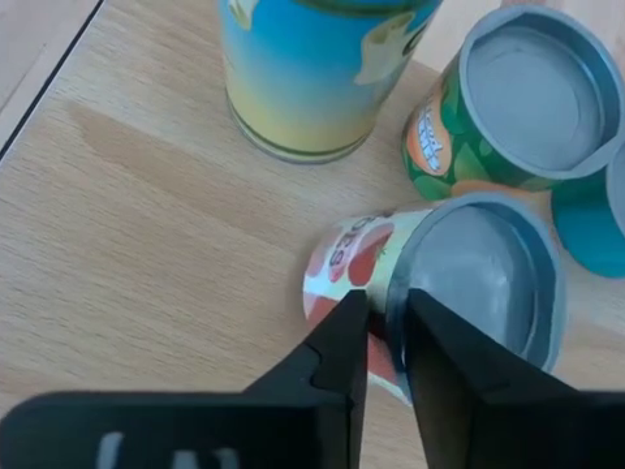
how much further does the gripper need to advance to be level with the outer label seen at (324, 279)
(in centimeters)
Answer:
About 2.3 cm.
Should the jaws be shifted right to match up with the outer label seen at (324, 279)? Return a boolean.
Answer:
False
